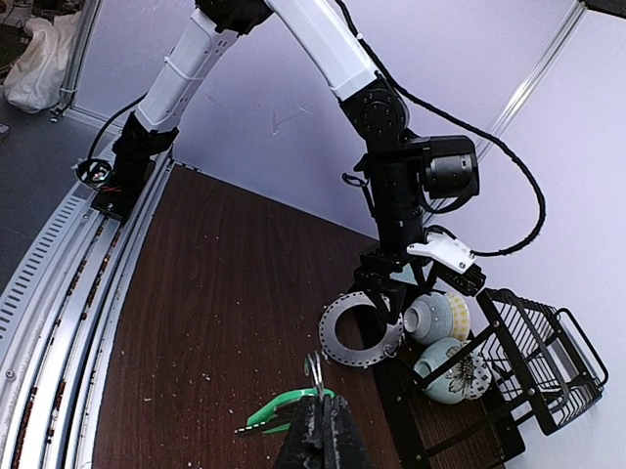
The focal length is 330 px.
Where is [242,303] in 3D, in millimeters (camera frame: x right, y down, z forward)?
(-117, 111, 498)

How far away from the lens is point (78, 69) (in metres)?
0.55

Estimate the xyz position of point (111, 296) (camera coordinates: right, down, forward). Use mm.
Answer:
(-273, 86, 376)

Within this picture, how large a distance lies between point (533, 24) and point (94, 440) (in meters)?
1.17

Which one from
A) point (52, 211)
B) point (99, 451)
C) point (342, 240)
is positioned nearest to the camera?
point (99, 451)

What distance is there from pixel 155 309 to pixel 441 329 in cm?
48.8

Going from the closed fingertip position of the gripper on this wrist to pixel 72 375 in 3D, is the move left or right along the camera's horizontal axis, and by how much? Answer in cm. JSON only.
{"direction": "left", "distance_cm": 27.1}

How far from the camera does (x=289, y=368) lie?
448mm

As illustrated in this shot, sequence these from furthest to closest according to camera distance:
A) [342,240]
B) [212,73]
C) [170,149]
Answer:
[342,240] > [170,149] > [212,73]

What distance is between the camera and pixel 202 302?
0.46 m

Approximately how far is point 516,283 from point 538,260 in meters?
0.07

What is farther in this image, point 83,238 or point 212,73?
point 212,73

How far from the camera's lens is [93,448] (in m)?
0.23

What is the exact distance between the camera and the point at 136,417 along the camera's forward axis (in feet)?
0.93

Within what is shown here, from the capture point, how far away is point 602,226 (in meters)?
0.49

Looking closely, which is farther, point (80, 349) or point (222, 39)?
point (222, 39)

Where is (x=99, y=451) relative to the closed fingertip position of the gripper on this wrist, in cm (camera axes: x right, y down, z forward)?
(-22.0, 16.6, 13.9)

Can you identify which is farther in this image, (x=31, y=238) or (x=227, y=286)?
(x=227, y=286)

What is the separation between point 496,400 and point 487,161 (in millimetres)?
613

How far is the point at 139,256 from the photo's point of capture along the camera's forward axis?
0.45 metres

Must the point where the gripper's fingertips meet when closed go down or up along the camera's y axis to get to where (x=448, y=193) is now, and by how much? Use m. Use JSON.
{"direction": "up", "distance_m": 0.096}

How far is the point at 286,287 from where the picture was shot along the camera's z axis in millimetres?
577

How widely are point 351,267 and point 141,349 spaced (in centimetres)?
49.2

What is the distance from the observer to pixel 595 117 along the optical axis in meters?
0.54

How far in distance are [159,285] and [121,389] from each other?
0.17m

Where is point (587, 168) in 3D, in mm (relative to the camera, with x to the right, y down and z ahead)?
(589, -138, 547)

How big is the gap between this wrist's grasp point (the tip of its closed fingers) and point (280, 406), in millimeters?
19
